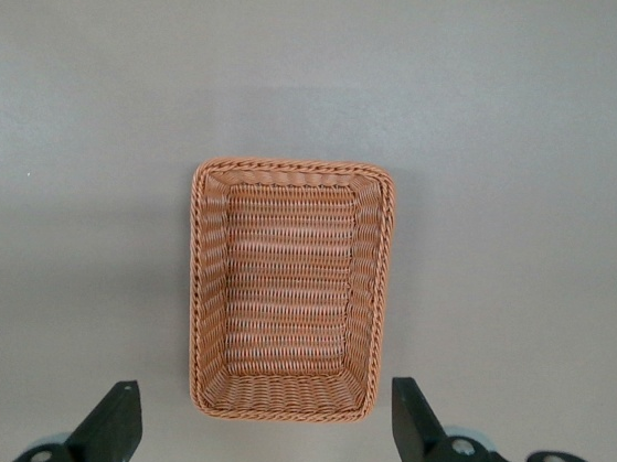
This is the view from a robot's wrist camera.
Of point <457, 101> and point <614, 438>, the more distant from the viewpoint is point <614, 438>.
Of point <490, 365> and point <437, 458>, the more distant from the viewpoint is point <490, 365>.
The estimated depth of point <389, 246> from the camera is 52.9 centimetres.
